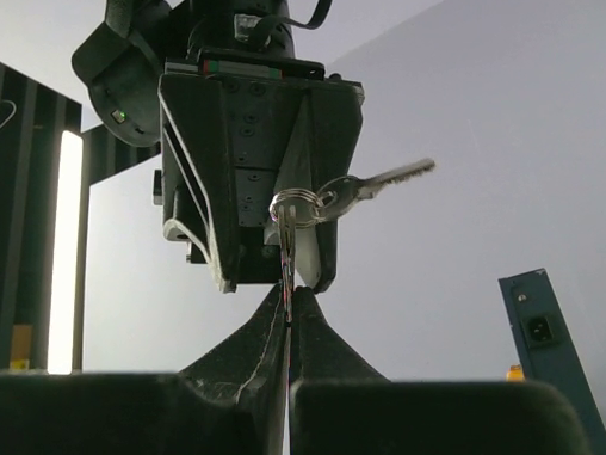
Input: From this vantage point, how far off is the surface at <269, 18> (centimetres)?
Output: 22.5 centimeters
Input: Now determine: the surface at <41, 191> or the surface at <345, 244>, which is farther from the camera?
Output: the surface at <41, 191>
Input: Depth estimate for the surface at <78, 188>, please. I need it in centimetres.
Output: 235.6 centimeters
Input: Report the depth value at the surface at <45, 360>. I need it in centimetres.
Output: 190.7 centimeters
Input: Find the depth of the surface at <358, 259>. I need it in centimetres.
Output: 80.7 centimeters
